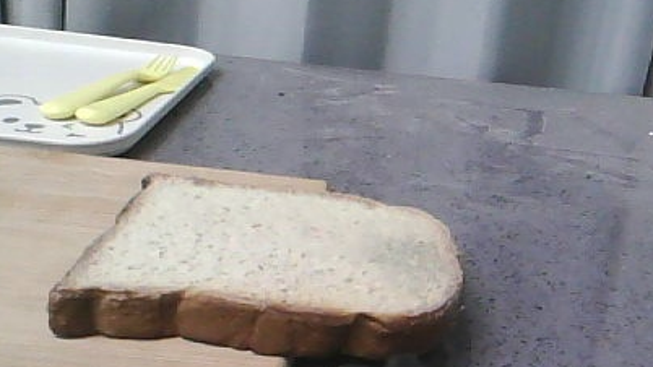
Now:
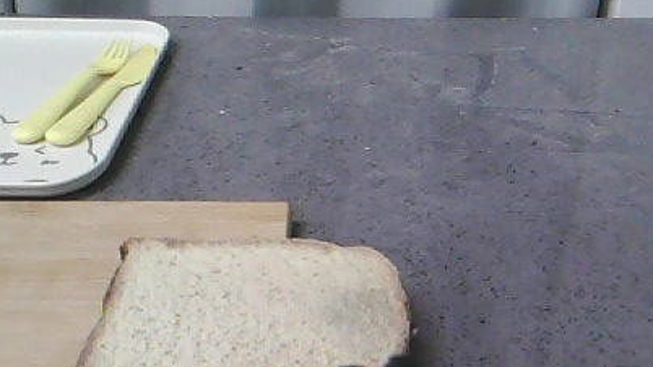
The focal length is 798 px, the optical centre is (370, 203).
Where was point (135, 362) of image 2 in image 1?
[146, 265]
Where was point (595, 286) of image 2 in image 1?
out of view
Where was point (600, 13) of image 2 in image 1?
[649, 96]
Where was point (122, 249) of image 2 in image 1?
[145, 181]
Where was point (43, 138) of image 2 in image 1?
[72, 116]
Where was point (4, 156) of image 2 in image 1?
[29, 126]
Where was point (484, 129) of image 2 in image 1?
[535, 162]
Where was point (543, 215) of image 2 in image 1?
[602, 230]
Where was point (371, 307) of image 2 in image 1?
[418, 254]
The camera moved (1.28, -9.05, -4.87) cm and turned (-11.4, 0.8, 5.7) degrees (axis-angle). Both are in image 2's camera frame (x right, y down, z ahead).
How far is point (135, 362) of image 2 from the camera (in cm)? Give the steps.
Match in image 1: (146, 265)
Lens distortion: small
Corrected for the turn = (146, 265) rotated by (11.4, -0.8, -5.7) degrees = (133, 129)
Parallax in y = 129 - 362 = -233 px
Pixels from centre = 129 - 203 = -74 px
Depth = (focal length * move down - pixels from centre * move ahead) / parallax = (798 * (-9.05) - (-74) * (-4.87)) / (-233) = (-7221.9 - 360.38) / (-233) = -7582.28 / (-233) = 32.5 cm
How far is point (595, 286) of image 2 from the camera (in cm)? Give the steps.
Match in image 1: out of view, so can't triangulate
Depth ~ 42.4 cm
